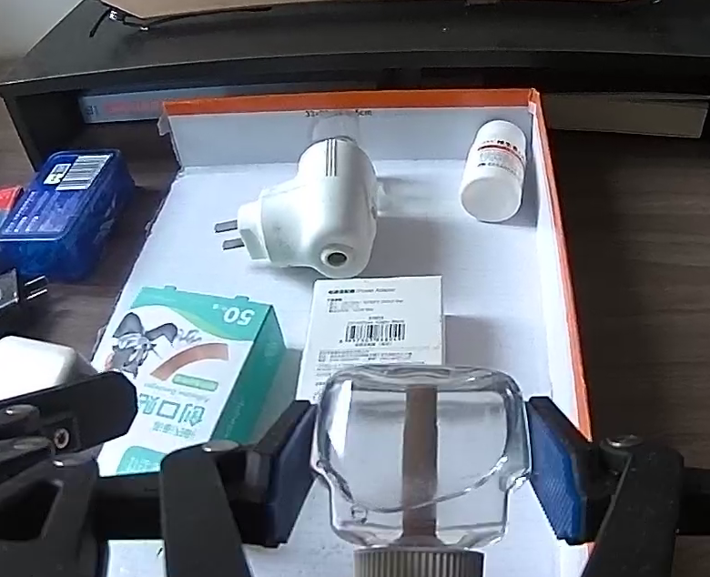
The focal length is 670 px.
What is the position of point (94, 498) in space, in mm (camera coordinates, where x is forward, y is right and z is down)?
(86, -36, 29)

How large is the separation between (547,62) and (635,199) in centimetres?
9.4

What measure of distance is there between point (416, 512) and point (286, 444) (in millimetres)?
26

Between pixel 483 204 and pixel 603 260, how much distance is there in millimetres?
70

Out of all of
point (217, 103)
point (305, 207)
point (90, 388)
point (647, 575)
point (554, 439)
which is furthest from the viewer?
point (217, 103)

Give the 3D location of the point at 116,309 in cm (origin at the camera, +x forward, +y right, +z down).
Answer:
(35.0, -12.9, 1.2)

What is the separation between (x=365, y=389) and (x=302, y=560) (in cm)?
14.6

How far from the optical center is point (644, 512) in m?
0.073

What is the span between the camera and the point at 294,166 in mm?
413

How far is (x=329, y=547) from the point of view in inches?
9.72

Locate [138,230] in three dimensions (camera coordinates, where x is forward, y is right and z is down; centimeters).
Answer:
(39.6, -13.1, -3.4)

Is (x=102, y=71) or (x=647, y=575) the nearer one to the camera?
(x=647, y=575)

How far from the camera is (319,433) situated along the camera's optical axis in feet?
0.413

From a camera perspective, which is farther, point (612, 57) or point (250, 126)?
point (250, 126)

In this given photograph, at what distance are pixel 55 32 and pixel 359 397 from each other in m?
0.457

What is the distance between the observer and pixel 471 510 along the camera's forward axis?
11.6 cm

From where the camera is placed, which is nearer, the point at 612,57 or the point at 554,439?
the point at 554,439

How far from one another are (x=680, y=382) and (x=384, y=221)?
0.177 meters

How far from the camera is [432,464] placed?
118mm

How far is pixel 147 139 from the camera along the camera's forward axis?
0.469 meters

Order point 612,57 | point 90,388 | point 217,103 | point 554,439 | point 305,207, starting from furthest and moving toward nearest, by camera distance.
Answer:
point 217,103, point 612,57, point 305,207, point 90,388, point 554,439

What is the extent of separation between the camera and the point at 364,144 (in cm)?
39.8

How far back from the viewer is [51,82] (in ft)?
1.324
